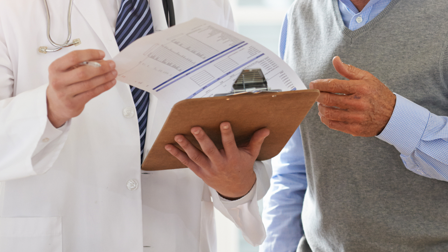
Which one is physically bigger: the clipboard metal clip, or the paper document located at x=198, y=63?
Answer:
paper document
